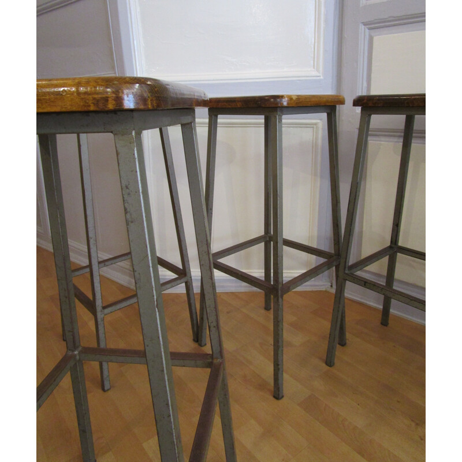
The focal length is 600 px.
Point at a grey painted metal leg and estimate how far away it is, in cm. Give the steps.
Position in the image: (277, 245)
Edge pixels: (277, 111), (279, 398)
Size in the image = √((279 − 277)² + (398 − 111)²) = 287 px
Real size ≈ 67.2 cm
Depth = focal length × real size ÷ size in the image = 600 × 67.2 ÷ 287 = 140.5 cm
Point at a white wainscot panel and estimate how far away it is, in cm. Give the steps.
Position in the image: (243, 192)
Edge pixels: (153, 207), (319, 179)
Size in the image = √((319 − 153)² + (207 − 179)²) = 168 px
Real size ≈ 52.7 cm
Depth = focal length × real size ÷ size in the image = 600 × 52.7 ÷ 168 = 188.2 cm
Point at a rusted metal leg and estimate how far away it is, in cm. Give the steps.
Position in the image: (66, 287)
Edge pixels: (45, 134), (89, 460)
Size in the image = √((89 − 45)² + (460 − 134)²) = 329 px
Real size ≈ 65.4 cm
Depth = focal length × real size ÷ size in the image = 600 × 65.4 ÷ 329 = 119.3 cm
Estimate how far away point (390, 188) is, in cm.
169.5
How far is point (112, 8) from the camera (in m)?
1.713
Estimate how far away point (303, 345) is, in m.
1.638
